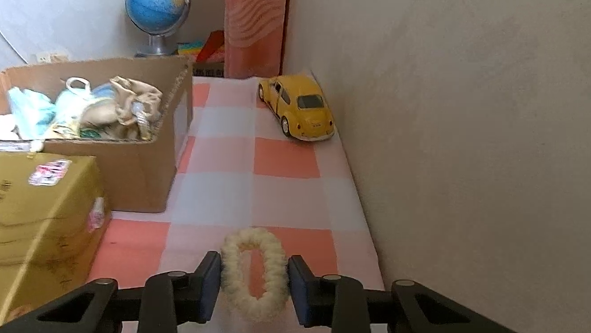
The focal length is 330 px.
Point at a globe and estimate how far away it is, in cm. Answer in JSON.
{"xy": [158, 3], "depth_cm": 85.8}
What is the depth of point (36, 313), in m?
0.064
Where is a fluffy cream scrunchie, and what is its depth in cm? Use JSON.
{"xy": [253, 273], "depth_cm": 18.5}
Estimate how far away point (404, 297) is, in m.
0.079
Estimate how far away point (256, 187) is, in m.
0.257
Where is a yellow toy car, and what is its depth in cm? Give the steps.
Pixel: (298, 108)
Endpoints: (276, 118), (323, 94)
Span in the image = sqrt((323 - 276)^2 + (118 - 94)^2) = 53 px
Actual span: about 5.2 cm
Distance from the camera = focal length * actual span / span in the image = 330 * 5.2 / 53 = 32.4 cm
